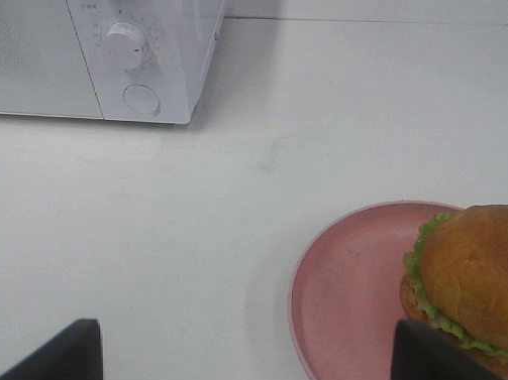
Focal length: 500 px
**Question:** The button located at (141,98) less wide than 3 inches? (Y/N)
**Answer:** Y.

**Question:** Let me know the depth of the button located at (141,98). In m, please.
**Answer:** About 0.505 meters.

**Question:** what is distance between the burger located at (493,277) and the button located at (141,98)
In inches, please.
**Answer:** About 14.1 inches.

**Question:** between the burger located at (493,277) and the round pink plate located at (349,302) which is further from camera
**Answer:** The round pink plate.

